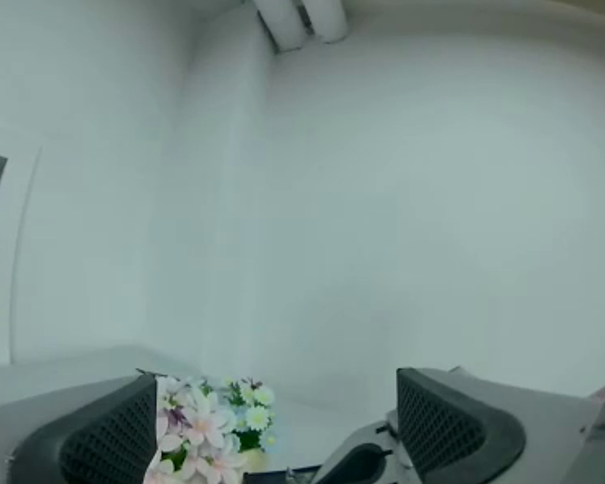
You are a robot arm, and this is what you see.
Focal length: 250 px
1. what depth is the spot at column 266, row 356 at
About 93.8 centimeters.
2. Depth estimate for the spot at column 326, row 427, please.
About 56.7 centimeters.
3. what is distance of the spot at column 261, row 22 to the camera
About 103.2 centimeters.
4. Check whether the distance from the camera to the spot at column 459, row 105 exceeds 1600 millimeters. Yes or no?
No.
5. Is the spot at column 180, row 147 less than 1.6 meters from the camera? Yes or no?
Yes.
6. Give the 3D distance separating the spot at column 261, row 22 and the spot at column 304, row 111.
About 59.9 centimeters.
